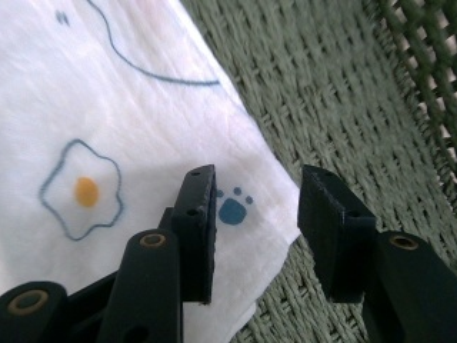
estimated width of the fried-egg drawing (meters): 0.031
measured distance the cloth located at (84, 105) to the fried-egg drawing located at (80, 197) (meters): 0.037
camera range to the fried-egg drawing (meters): 0.123
